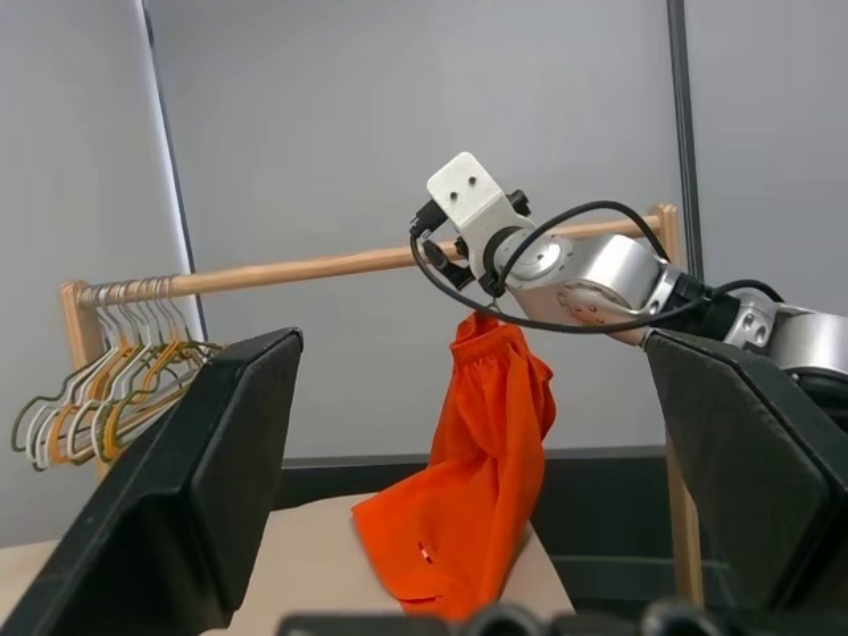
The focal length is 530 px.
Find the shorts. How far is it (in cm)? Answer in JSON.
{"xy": [484, 464], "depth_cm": 56.6}
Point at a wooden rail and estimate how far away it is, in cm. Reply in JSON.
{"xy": [305, 269], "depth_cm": 66.6}
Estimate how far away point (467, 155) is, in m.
0.39
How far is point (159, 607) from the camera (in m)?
0.06
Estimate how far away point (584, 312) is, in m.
0.36
